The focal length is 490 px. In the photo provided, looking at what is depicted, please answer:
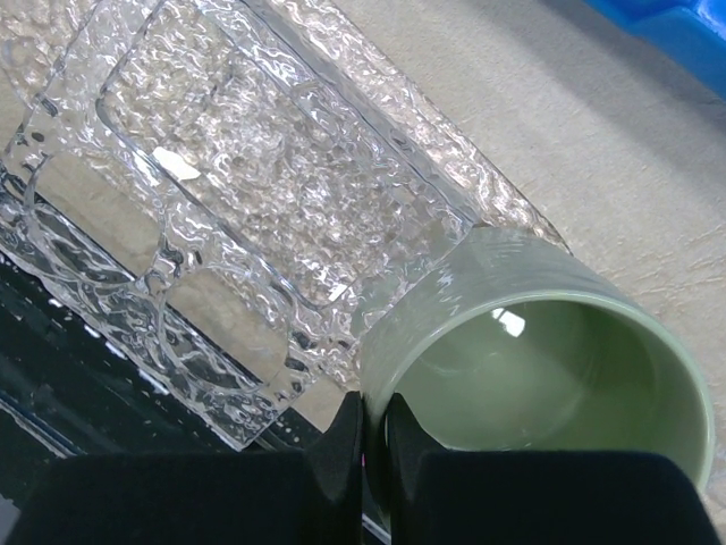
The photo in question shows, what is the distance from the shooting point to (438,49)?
0.19 meters

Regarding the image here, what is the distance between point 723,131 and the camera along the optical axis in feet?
0.60

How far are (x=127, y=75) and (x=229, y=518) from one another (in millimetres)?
215

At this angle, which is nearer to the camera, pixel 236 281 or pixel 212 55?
pixel 212 55

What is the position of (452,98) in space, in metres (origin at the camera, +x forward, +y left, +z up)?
(0.192, -0.035, 0.068)

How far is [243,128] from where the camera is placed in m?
0.20

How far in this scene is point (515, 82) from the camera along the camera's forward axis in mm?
188

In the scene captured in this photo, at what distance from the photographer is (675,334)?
0.21 m

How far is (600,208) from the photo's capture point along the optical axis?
0.20 m

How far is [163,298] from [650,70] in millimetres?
224

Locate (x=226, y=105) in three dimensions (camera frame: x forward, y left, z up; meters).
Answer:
(0.202, 0.055, 0.068)

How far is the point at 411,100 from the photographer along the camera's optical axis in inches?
7.61

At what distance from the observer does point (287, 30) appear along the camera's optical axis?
0.628 ft

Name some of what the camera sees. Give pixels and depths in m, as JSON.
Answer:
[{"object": "green mug", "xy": [531, 375], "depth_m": 0.181}]

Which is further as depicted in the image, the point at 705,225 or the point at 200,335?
the point at 200,335

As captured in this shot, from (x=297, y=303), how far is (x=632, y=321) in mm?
139

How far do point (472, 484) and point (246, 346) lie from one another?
202 millimetres

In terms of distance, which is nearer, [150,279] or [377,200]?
[377,200]
